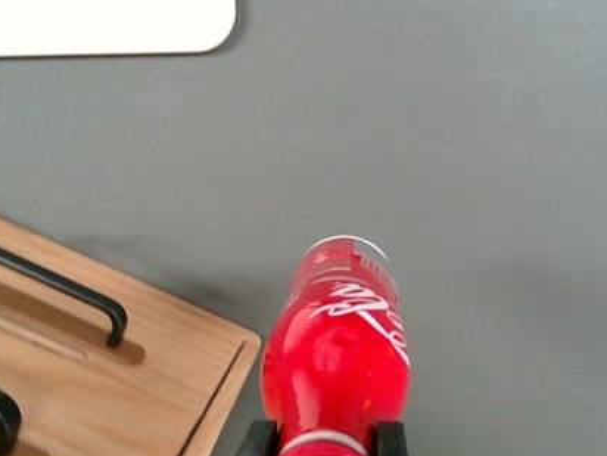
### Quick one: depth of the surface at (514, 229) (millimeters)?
515 millimeters

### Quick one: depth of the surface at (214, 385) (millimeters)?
443 millimeters

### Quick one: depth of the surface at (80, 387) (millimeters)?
375 millimeters

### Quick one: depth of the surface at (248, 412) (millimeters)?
578 millimeters

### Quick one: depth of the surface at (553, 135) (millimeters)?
493 millimeters

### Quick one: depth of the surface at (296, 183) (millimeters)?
525 millimeters

